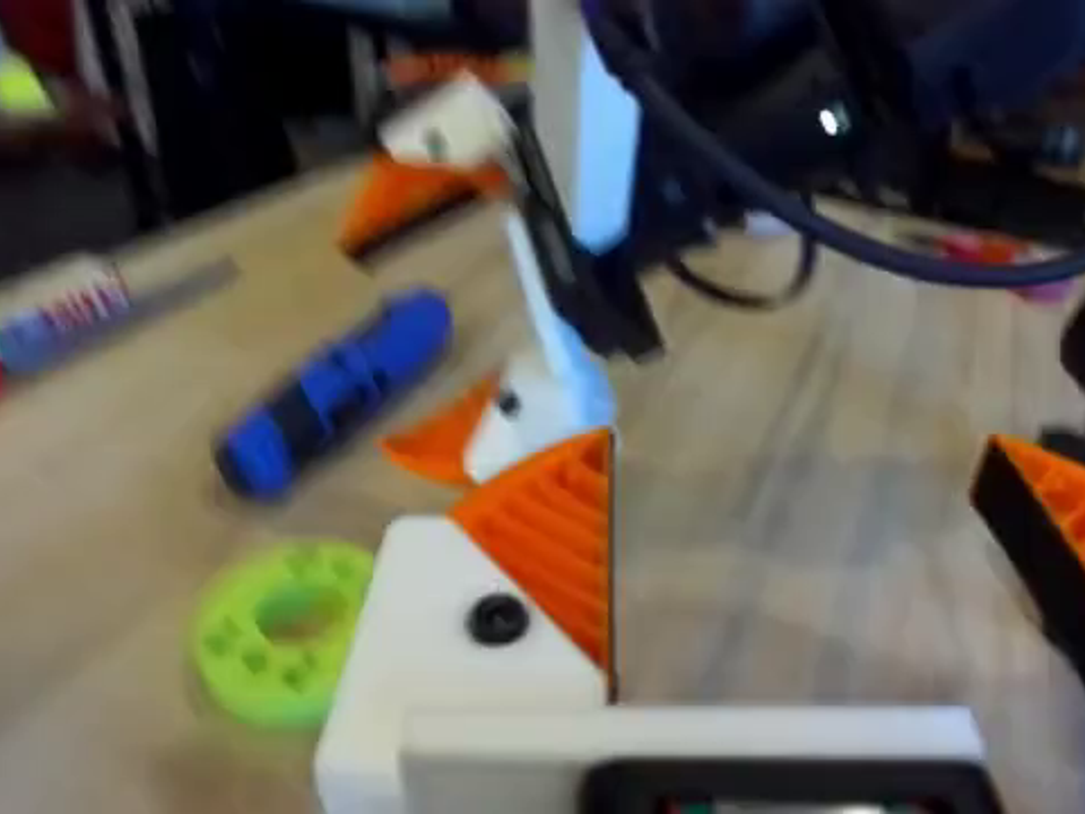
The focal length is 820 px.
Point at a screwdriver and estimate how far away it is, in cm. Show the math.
Location: (337, 383)
Opposite edges: (311, 360), (364, 425)
Size in pixels = sqrt((364 - 311)^2 + (425 - 360)^2) = 84 px
Real size: about 4.8 cm
Depth = focal length * real size / size in pixels = 820 * 4.8 / 84 = 46.9 cm
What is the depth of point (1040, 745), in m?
0.351
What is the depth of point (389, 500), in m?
0.451
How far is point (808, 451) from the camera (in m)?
0.521
